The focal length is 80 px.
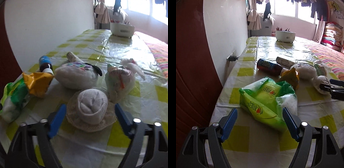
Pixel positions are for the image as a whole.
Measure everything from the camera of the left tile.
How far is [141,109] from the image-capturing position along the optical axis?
4.92 inches

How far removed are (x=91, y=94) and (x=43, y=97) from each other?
0.12 m

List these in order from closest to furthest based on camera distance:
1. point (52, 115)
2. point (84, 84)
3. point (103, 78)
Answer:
point (52, 115) → point (84, 84) → point (103, 78)

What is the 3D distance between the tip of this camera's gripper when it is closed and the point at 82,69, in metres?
0.07

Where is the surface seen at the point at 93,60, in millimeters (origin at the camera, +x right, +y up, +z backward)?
(31, 79, -262)

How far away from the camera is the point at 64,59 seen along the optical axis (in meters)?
0.29

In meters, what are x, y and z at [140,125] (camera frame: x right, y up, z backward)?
(0.056, -0.042, -0.057)

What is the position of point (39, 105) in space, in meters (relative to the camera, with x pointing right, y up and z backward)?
(-0.104, -0.047, -0.159)

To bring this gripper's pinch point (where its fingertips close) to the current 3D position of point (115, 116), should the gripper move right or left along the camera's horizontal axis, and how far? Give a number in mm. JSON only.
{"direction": "right", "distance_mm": 41}

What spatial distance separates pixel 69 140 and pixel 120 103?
0.390 feet

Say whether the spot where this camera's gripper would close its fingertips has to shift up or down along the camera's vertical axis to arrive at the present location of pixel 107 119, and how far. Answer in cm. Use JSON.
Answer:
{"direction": "down", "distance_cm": 2.0}

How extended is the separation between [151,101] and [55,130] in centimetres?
19.4

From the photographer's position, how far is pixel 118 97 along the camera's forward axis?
134 millimetres

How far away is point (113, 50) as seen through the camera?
317mm

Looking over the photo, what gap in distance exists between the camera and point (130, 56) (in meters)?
0.27

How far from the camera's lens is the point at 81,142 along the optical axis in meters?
0.10

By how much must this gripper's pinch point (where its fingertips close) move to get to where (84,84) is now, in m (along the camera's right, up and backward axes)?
(-0.009, 0.037, -0.016)

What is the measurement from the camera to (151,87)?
6.23 inches

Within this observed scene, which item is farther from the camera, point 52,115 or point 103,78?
point 103,78

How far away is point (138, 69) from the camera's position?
13.6 centimetres

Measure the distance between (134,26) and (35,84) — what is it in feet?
2.42

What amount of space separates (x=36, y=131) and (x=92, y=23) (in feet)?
5.45

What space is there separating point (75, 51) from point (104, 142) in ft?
1.13

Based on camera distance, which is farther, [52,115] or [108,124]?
[108,124]

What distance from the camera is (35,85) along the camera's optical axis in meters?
0.15

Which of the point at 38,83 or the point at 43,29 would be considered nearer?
the point at 38,83

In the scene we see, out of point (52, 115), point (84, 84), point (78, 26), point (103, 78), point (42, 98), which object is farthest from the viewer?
point (78, 26)
